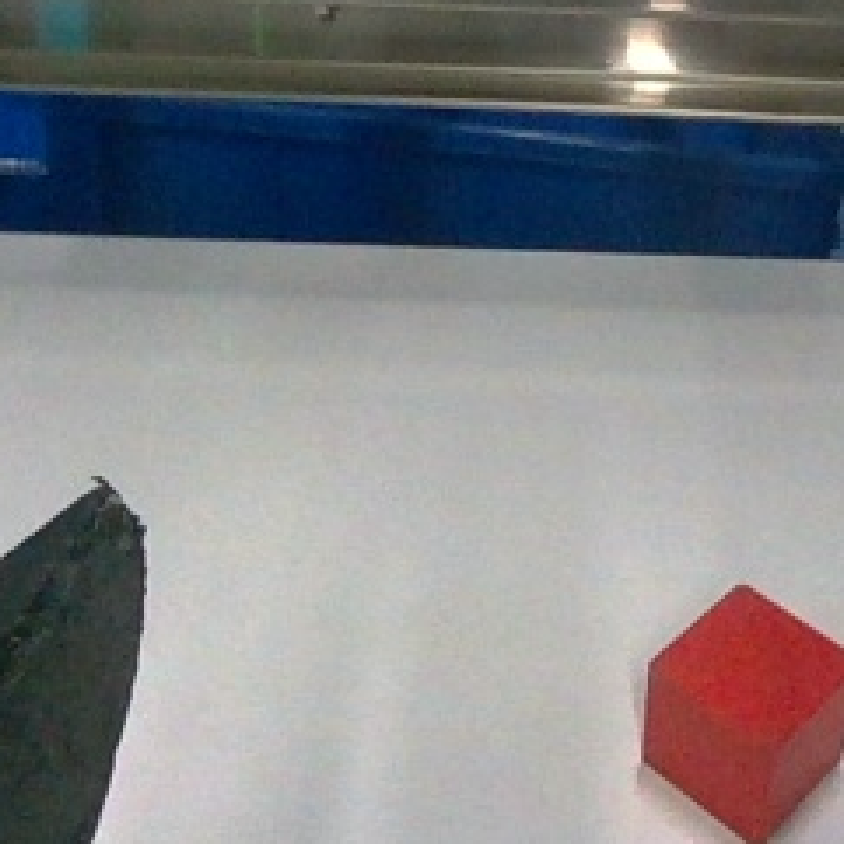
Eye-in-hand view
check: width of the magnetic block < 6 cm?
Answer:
yes
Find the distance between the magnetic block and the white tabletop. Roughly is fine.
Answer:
around 19 cm
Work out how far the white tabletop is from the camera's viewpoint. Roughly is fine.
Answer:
around 45 cm
